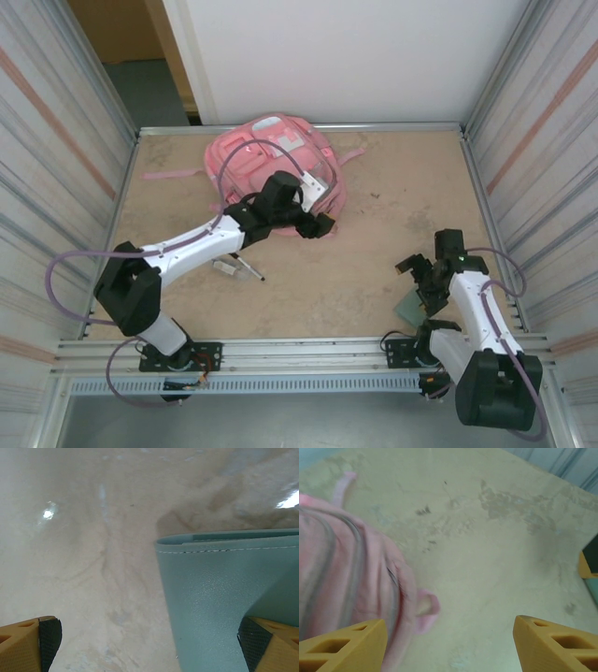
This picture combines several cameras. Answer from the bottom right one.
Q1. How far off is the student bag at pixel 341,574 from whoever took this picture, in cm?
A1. about 19.9 centimetres

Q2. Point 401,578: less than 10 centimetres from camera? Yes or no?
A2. no

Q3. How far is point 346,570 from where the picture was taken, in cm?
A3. about 20.2 centimetres

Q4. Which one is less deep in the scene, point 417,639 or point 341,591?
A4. point 341,591

